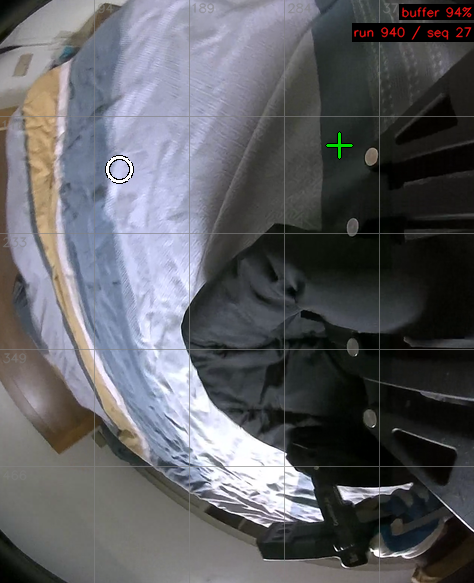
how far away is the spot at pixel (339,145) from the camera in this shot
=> 13 centimeters
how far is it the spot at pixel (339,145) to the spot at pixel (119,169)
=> 28 centimeters
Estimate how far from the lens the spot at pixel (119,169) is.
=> 26 centimeters
